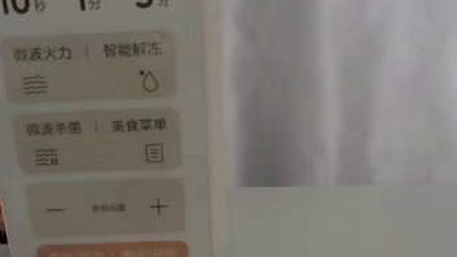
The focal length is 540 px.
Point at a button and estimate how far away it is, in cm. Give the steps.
Pixel: (124, 206)
Endpoints: (30, 210), (184, 205)
Apparent size = sqrt((184 - 30)^2 + (210 - 205)^2) = 154 px
True size ≈ 5.8 cm
Depth = focal length * true size / apparent size = 540 * 5.8 / 154 = 20.3 cm
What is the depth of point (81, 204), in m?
0.203
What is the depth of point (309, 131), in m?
0.557
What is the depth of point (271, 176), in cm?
57.9
